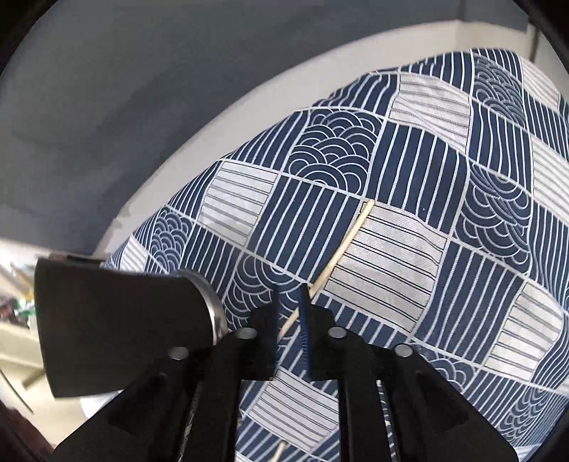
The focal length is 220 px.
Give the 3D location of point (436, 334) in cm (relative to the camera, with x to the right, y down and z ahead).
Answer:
(10.4, 6.7, 11.2)

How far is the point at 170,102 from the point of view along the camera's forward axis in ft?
0.614

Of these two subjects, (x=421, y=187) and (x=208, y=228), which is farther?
(x=208, y=228)

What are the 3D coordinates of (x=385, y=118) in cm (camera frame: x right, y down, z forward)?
(8.3, -9.8, 14.8)

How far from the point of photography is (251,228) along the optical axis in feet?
0.625

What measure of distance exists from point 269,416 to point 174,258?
0.648ft

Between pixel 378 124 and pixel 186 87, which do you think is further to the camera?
pixel 186 87

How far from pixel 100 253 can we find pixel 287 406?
1.883ft

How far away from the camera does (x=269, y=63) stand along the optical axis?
183mm

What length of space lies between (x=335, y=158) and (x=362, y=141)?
0.026 meters

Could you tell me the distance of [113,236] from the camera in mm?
383

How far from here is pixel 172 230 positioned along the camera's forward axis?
9.43 inches

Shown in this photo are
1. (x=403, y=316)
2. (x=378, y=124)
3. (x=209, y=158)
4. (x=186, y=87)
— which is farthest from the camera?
(x=209, y=158)

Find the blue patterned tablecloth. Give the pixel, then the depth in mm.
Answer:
(408, 170), 137 mm

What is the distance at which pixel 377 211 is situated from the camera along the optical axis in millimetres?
145

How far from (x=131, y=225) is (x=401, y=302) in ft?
1.537

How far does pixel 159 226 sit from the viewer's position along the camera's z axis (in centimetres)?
25.3

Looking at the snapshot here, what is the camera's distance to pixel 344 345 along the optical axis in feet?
0.234
